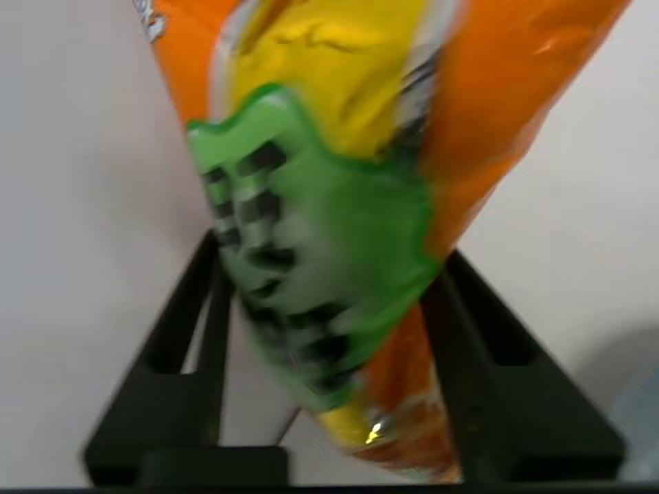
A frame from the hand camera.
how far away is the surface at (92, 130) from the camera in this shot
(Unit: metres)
Approximately 0.127 m
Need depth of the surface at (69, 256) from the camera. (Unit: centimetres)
Approximately 14.0 cm
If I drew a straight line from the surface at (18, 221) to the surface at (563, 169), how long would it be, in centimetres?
Approximately 22.2 cm
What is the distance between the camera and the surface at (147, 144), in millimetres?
Approximately 139 mm
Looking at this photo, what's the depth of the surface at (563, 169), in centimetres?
Approximately 21.4 cm
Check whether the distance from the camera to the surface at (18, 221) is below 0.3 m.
Yes
